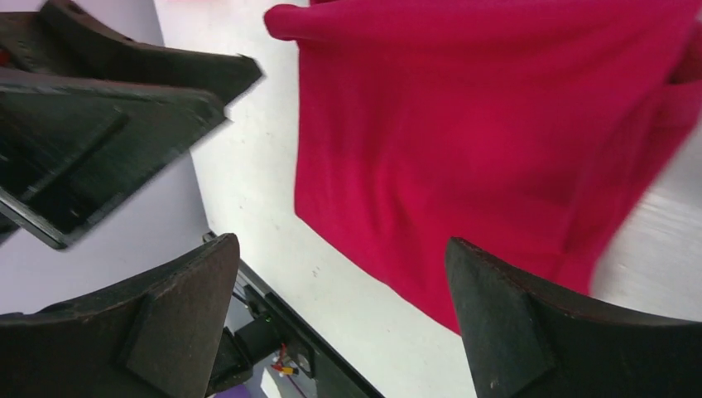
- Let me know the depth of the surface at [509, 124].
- 186 millimeters
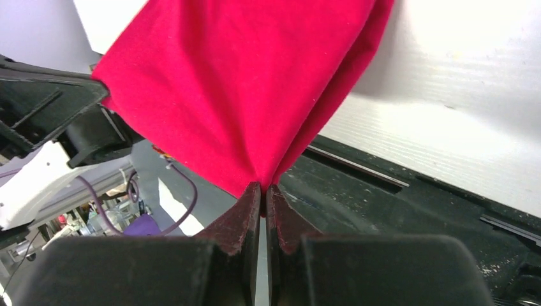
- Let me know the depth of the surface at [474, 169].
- 176 millimeters
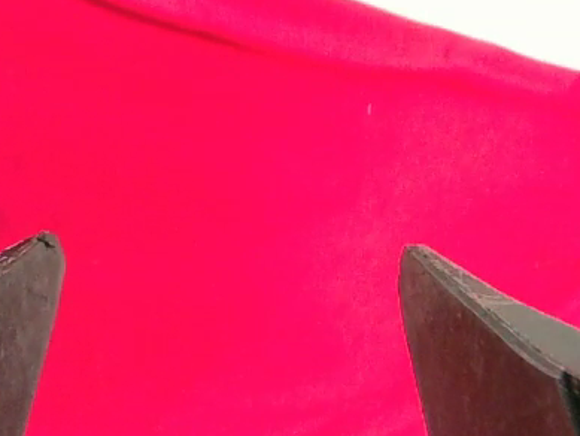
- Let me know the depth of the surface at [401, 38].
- 256 millimeters
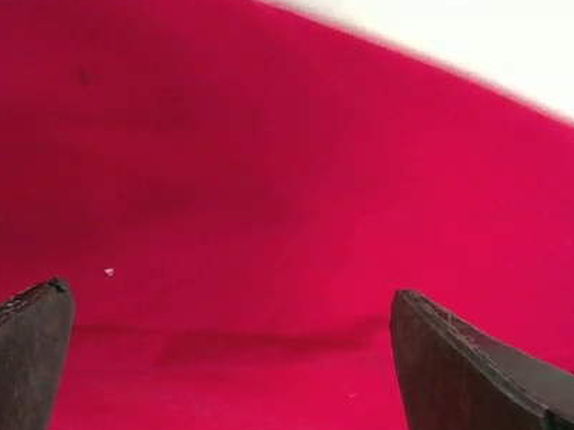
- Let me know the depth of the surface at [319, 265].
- 220 millimeters
